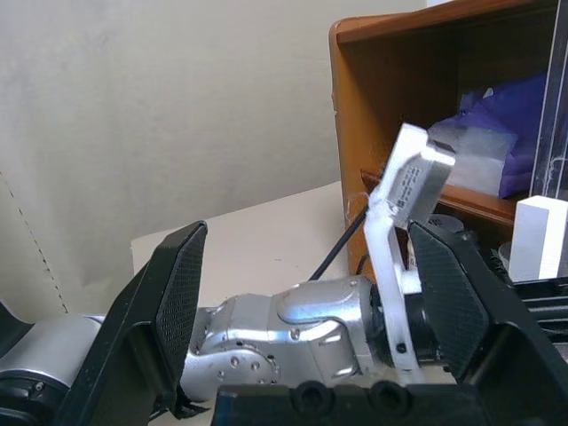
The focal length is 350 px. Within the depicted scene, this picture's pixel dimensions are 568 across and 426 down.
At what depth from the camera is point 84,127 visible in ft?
2.388

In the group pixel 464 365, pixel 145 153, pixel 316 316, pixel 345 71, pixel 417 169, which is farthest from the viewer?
pixel 145 153

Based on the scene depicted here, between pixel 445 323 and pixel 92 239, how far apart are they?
0.864m

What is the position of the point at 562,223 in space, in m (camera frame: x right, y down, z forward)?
(0.153, 0.006, 0.187)

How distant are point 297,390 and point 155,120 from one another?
792mm

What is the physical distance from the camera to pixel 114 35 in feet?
2.271

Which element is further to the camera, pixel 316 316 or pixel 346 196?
pixel 346 196

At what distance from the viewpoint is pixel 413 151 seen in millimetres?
135

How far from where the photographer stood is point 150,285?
0.076 m

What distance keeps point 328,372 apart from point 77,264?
2.625 feet

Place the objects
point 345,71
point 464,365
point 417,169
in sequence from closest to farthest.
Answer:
point 464,365 → point 417,169 → point 345,71

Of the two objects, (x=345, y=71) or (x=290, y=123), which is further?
(x=290, y=123)

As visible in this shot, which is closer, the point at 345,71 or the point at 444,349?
the point at 444,349

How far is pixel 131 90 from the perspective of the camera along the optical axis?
0.733 meters

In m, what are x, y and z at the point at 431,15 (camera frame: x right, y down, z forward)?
(0.103, -0.133, 0.233)

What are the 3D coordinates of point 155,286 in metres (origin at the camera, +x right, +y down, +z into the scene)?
(-0.027, 0.016, 0.076)

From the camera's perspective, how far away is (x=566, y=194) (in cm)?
18.7

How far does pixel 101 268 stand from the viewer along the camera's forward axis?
2.736ft

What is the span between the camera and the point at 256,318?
0.652 feet

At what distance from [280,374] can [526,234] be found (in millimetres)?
161

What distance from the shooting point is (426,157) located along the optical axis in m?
0.133

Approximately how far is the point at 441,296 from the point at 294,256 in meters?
0.417

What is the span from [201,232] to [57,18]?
2.544 feet
